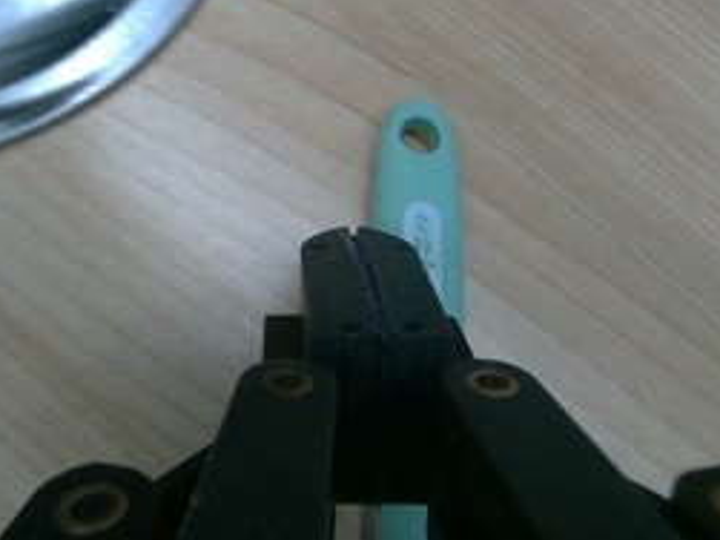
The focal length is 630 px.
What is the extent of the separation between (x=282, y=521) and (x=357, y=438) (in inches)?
1.09

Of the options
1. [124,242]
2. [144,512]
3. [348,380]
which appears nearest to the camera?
[144,512]

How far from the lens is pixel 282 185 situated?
120mm

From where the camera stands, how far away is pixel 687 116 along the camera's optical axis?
0.459ft

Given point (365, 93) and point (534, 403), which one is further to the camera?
point (365, 93)

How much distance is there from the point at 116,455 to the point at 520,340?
0.077 m

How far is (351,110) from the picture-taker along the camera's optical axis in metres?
0.126

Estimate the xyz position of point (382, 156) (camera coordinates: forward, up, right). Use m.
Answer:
(0.123, 0.022, 0.004)

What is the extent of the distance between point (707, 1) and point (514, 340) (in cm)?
9.3

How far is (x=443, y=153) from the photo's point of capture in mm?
125

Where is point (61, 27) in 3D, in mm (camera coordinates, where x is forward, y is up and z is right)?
(116, 48, -59)

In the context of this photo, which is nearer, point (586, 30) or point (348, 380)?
point (348, 380)

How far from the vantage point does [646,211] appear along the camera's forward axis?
0.134 meters

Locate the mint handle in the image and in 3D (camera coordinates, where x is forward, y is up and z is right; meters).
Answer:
(428, 205), at (0.123, 0.013, 0.013)

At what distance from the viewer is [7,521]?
100 mm

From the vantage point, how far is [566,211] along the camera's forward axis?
130 mm

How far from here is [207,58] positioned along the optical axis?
0.122 meters

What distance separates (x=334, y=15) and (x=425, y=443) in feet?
0.299
